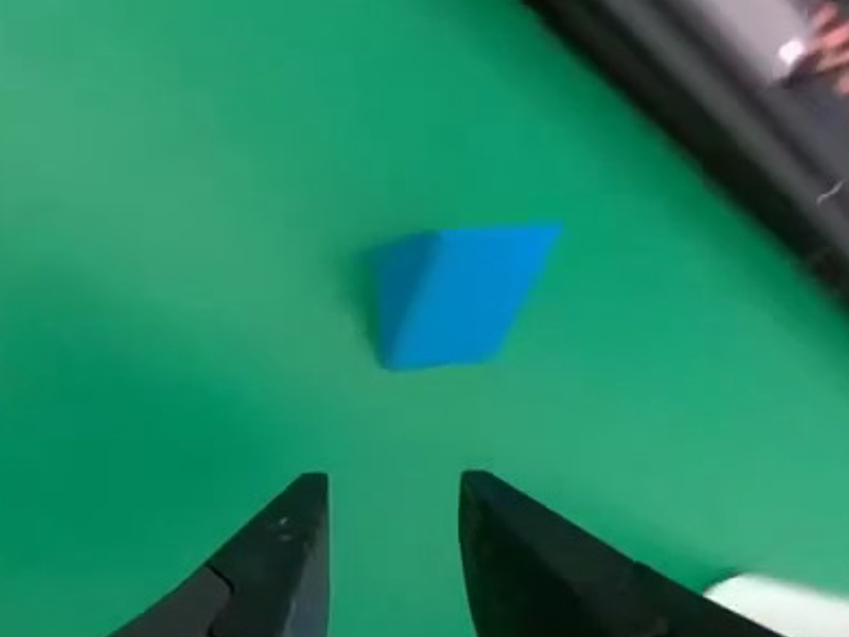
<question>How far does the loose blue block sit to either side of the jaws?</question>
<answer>right: 0.02 meters</answer>
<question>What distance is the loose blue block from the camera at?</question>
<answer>0.16 meters</answer>
